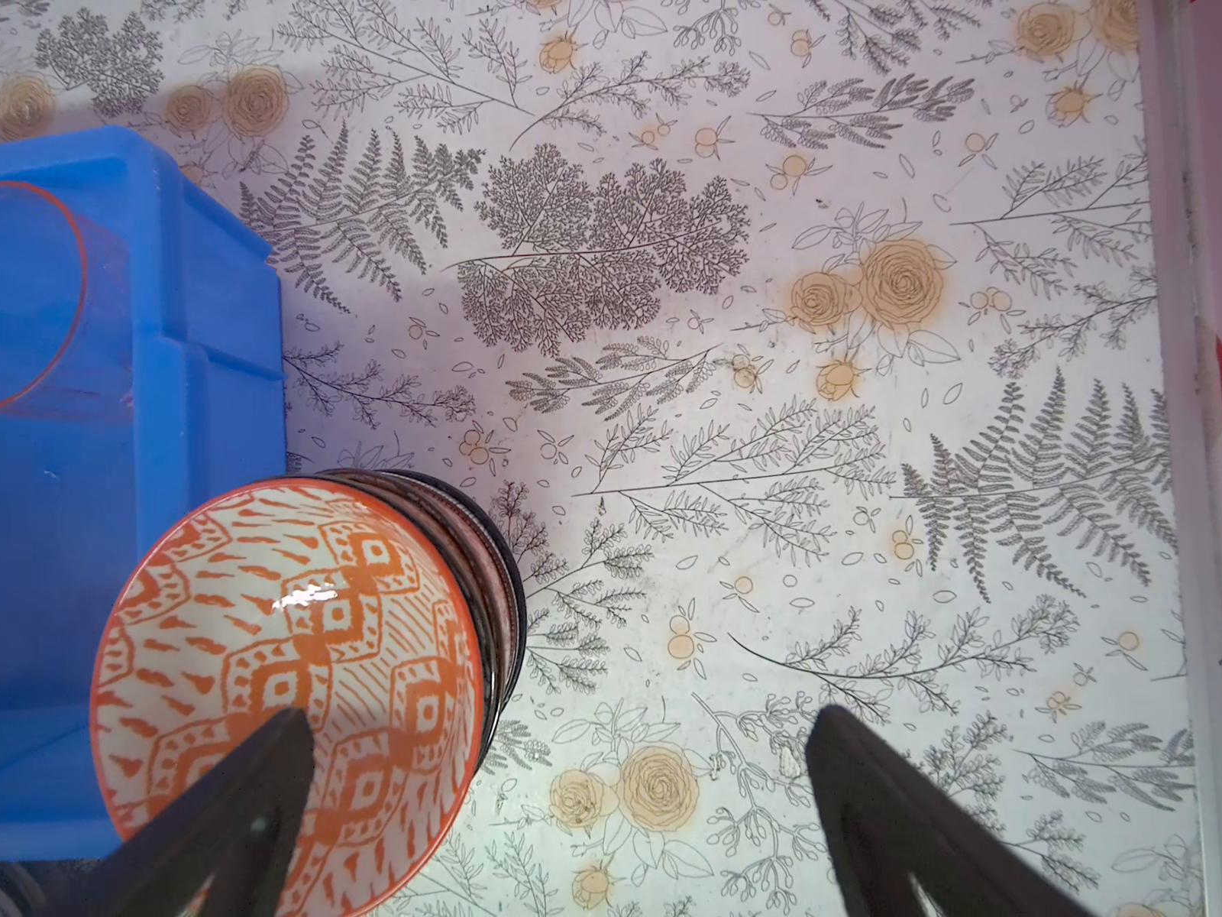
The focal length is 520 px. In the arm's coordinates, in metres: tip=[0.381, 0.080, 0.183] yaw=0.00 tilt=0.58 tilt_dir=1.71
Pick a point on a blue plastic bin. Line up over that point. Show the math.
Blue plastic bin: at (1, 517)
Spot straight below the gripper: (584, 591)
Gap right in the picture: about -0.325 m
Gap up in the picture: about 0.035 m
Picture right, in the arm's axes = (cos(yaw), sin(yaw)) = (cos(0.00), sin(0.00)) = (1.000, 0.000)
Picture up, in the arm's axes = (-sin(yaw), cos(yaw)) = (0.000, 1.000)
Move = gap right * picture right + gap up * picture up = -0.325 * (1.000, 0.000) + 0.035 * (0.000, 1.000) = (-0.325, 0.035) m
Goal = tip + move = (0.381, 0.080) + (-0.325, 0.035) = (0.056, 0.115) m
Distance to move = sqrt((-0.325)^2 + 0.035^2) = 0.327 m
Lined up to begin with (within 0.02 m)? 0.327 >= 0.02, so no
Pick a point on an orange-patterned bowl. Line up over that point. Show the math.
Orange-patterned bowl: at (296, 600)
Spot straight below the gripper: (584, 591)
Gap right in the picture: about -0.106 m
Gap up in the picture: about 0.008 m
Picture right, in the arm's axes = (cos(yaw), sin(yaw)) = (cos(0.00), sin(0.00)) = (1.000, 0.000)
Picture up, in the arm's axes = (-sin(yaw), cos(yaw)) = (0.000, 1.000)
Move = gap right * picture right + gap up * picture up = -0.106 * (1.000, 0.000) + 0.008 * (0.000, 1.000) = (-0.106, 0.008) m
Goal = tip + move = (0.381, 0.080) + (-0.106, 0.008) = (0.275, 0.088) m
Distance to move = sqrt((-0.106)^2 + 0.008^2) = 0.106 m
Lined up to begin with (within 0.02 m)? 0.106 >= 0.02, so no
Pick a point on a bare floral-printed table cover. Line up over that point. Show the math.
Bare floral-printed table cover: at (719, 272)
Spot straight below the gripper: (584, 591)
Gap right in the picture: about 0.071 m
Gap up in the picture: about 0.154 m
Picture right, in the arm's axes = (cos(yaw), sin(yaw)) = (cos(0.00), sin(0.00)) = (1.000, 0.000)
Picture up, in the arm's axes = (-sin(yaw), cos(yaw)) = (0.000, 1.000)
Move = gap right * picture right + gap up * picture up = 0.071 * (1.000, 0.000) + 0.154 * (0.000, 1.000) = (0.071, 0.154) m
Goal = tip + move = (0.381, 0.080) + (0.071, 0.154) = (0.452, 0.234) m
Distance to move = sqrt(0.071^2 + 0.154^2) = 0.170 m
Lined up to begin with (within 0.02 m)? 0.170 >= 0.02, so no
